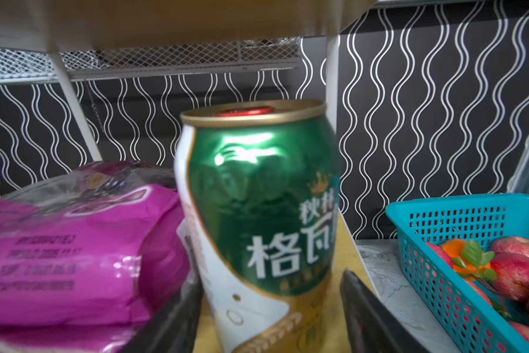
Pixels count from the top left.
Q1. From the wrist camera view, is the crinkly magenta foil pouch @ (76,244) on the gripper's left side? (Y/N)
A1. Y

